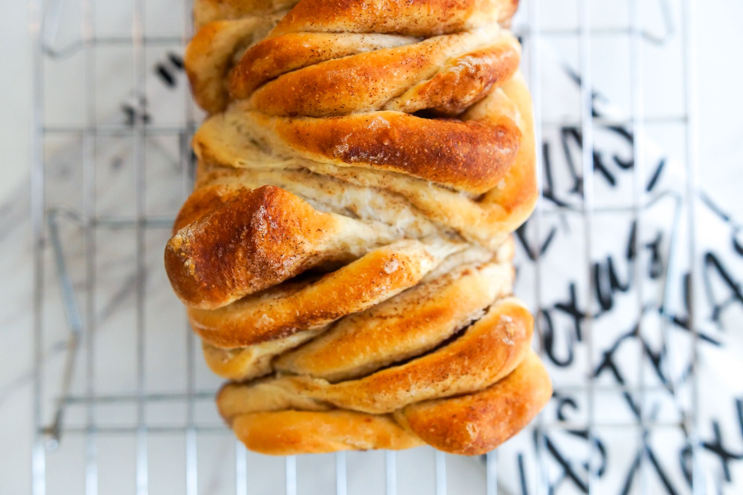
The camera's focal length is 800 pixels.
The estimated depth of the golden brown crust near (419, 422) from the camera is 26.8 cm.
